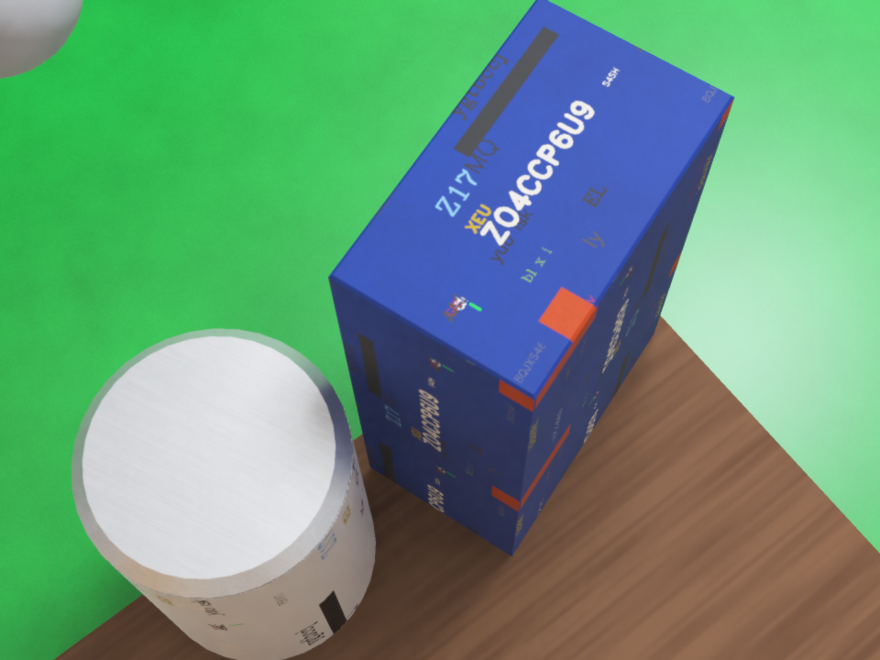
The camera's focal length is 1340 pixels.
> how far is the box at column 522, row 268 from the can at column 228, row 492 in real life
97 millimeters
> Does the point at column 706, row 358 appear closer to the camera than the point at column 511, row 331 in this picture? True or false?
false
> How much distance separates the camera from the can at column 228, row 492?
344 millimeters
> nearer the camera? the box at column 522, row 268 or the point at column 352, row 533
the box at column 522, row 268
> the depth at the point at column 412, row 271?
317 millimeters
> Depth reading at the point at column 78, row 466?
349 millimeters
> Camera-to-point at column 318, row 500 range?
342 millimeters
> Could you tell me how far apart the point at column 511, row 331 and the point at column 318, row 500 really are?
72 millimeters
